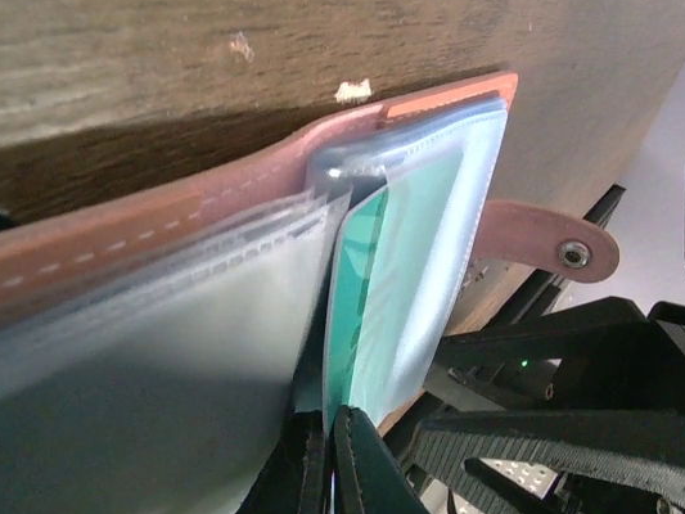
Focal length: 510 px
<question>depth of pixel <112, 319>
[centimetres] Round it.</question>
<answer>Roughly 6 centimetres.</answer>
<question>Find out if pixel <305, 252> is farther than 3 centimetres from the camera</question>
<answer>Yes</answer>
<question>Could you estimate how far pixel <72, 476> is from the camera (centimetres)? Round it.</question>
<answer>The depth is 6 centimetres.</answer>
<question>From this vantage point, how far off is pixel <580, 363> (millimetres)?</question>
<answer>180 millimetres or so.</answer>
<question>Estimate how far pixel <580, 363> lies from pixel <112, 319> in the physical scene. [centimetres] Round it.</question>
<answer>Just about 17 centimetres.</answer>
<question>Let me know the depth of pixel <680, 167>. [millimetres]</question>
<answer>The camera is 510 millimetres from pixel <680, 167>.</answer>
